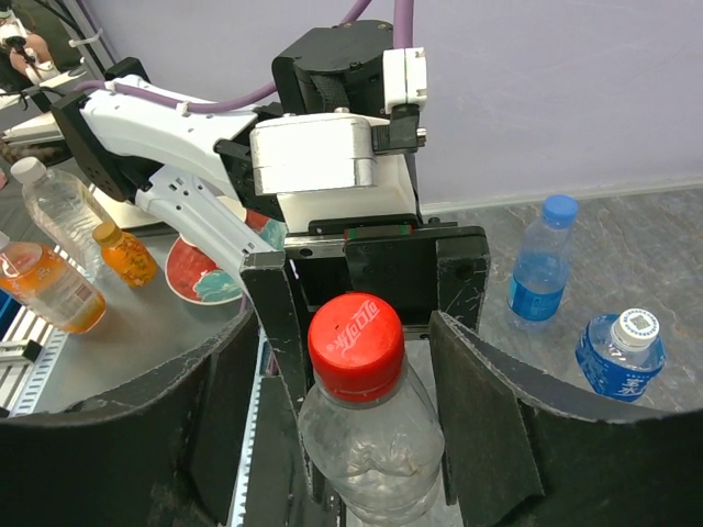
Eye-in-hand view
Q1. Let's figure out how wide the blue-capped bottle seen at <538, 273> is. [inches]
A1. 2.1 inches.

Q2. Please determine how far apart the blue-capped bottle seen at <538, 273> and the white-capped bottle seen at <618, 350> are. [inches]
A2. 5.4 inches.

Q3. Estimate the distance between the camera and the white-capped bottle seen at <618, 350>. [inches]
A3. 14.6 inches.

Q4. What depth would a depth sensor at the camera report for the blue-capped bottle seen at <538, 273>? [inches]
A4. 19.2 inches.

